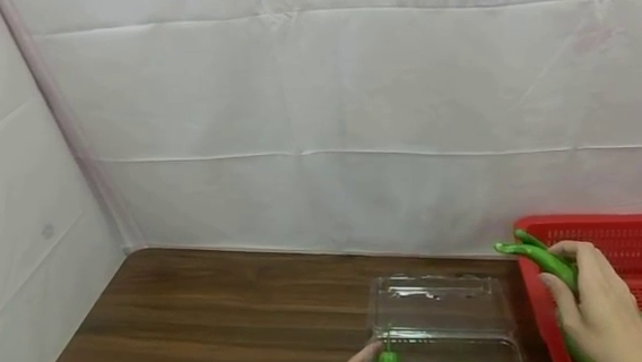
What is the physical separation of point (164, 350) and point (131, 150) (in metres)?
0.28

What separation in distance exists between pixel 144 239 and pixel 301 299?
26.9cm

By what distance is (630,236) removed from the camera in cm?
67.2

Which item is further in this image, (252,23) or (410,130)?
(410,130)

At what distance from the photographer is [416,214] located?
727 millimetres

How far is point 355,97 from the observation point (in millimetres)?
604

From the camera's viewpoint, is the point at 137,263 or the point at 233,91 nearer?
the point at 233,91

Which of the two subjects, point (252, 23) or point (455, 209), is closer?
point (252, 23)

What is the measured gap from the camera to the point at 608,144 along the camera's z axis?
0.61m

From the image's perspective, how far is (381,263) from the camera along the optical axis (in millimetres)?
790

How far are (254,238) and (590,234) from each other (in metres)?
0.47

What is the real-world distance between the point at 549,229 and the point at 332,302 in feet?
1.01

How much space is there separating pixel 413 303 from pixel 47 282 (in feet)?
1.48

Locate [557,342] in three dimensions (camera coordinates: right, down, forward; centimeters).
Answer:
(23.8, 18.0, 53.1)

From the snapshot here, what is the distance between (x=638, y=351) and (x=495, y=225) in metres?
0.32

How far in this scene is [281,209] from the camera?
2.468ft

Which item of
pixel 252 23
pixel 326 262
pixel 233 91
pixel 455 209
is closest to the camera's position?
pixel 252 23

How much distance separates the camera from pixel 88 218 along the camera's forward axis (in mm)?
748

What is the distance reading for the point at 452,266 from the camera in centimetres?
77.4

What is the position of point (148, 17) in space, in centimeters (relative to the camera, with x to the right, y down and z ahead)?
(-18.0, -19.1, 56.2)

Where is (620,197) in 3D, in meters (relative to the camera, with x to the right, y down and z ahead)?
(0.386, 0.025, 0.661)

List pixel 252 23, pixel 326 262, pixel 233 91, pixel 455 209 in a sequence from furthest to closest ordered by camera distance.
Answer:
pixel 326 262 → pixel 455 209 → pixel 233 91 → pixel 252 23

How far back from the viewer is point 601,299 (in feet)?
1.44
